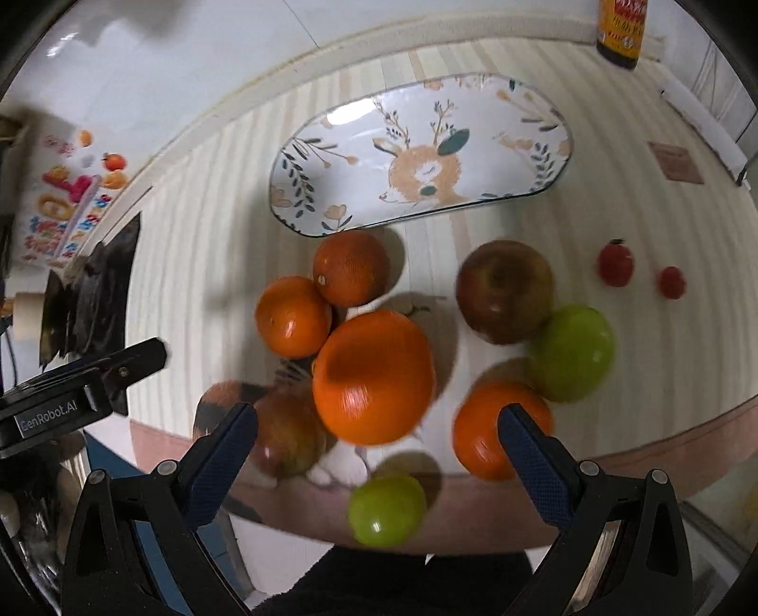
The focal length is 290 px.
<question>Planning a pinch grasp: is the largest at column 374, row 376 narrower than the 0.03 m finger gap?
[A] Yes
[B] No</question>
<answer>B</answer>
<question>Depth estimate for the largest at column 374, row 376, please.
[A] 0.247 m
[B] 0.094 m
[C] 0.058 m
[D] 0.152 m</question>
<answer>D</answer>
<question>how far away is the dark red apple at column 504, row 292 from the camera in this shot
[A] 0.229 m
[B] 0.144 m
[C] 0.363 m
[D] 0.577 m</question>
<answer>B</answer>
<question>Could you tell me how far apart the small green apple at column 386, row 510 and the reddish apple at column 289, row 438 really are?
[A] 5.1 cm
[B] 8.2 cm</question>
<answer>B</answer>
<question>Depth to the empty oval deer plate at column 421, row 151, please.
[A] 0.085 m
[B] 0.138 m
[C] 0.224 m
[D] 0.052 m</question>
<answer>C</answer>
